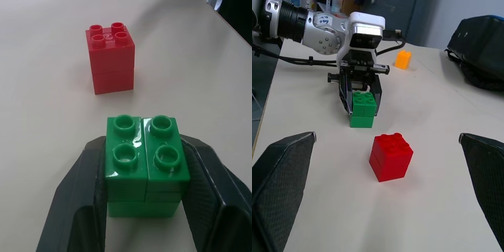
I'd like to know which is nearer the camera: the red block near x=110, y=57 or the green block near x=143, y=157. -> the green block
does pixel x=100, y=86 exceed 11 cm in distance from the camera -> yes
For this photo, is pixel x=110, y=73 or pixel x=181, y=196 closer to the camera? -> pixel x=181, y=196
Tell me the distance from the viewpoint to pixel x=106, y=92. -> 16.9 cm
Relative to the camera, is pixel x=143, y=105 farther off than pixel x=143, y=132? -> yes
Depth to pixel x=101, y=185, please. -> 6.9 cm
